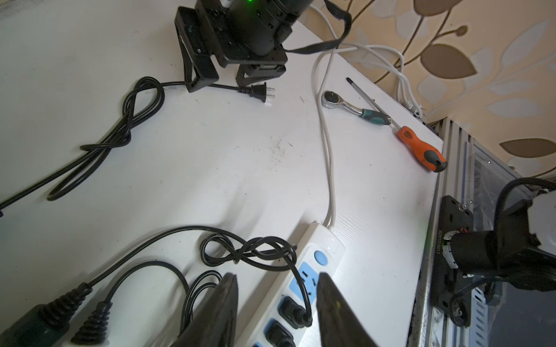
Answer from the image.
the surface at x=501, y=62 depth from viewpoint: 37.1 centimetres
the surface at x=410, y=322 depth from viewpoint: 29.0 centimetres
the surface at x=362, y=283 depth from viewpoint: 28.1 centimetres
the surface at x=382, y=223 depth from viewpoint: 32.4 centimetres
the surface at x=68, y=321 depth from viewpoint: 17.2 centimetres
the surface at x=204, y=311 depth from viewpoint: 7.0 centimetres
